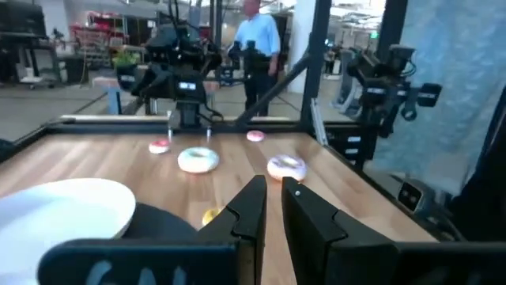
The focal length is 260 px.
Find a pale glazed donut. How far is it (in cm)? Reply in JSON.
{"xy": [198, 158], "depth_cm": 52.1}
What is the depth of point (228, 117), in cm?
80.9
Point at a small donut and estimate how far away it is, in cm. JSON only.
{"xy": [160, 146], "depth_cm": 61.2}
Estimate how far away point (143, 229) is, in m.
0.356
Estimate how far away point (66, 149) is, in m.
0.587
